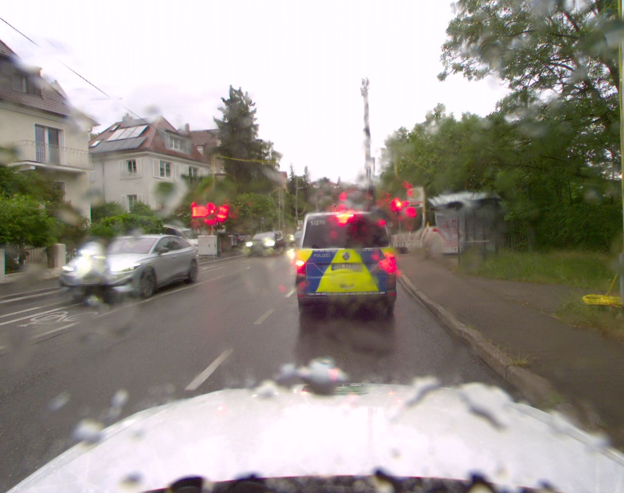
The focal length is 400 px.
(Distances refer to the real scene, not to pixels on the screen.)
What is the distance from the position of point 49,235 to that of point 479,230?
17.3 metres

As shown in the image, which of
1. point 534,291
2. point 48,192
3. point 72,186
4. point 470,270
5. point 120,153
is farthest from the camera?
point 120,153

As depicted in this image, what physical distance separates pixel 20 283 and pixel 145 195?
77.1ft

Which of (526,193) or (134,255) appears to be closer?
(134,255)

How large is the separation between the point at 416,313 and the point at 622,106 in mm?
4388

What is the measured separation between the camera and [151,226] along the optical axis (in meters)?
21.7

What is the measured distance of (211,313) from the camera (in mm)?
7991

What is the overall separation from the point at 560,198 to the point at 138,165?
31676 millimetres

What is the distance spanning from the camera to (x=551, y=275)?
1044 centimetres

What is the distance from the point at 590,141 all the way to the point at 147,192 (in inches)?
1258

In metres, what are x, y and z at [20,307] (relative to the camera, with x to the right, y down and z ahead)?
(-6.13, 1.26, 8.83)

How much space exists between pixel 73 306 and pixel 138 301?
126 centimetres

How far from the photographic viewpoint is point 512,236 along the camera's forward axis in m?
21.7

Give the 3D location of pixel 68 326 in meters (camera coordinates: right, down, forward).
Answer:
(-4.04, 1.31, 6.95)

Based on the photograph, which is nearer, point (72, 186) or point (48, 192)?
point (48, 192)

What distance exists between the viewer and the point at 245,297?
9988mm

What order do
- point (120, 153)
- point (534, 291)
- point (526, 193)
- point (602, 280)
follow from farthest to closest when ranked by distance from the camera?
point (120, 153)
point (526, 193)
point (602, 280)
point (534, 291)

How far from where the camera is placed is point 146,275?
32.4 feet

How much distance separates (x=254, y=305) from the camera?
874 centimetres

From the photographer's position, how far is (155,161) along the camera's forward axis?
117 ft

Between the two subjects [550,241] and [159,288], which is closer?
[159,288]

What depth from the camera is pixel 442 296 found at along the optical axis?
8.82m

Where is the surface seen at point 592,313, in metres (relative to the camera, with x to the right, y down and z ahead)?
(3.65, 0.85, 5.09)
